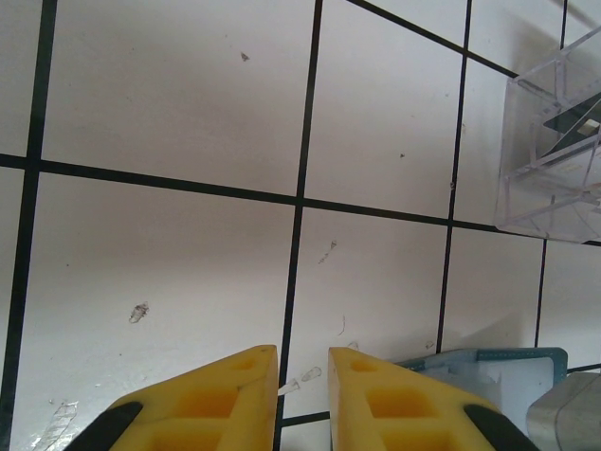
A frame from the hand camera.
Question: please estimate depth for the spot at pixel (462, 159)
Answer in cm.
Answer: Looks like 22.0 cm.

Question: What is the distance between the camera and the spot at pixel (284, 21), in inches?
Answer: Somewhere near 6.4 in.

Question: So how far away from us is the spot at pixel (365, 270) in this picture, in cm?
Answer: I'd estimate 18.8 cm.

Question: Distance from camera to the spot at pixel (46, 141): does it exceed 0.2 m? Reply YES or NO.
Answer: NO.

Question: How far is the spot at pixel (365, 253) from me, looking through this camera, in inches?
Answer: Roughly 7.4 in.

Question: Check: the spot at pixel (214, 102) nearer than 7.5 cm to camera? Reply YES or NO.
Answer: NO.

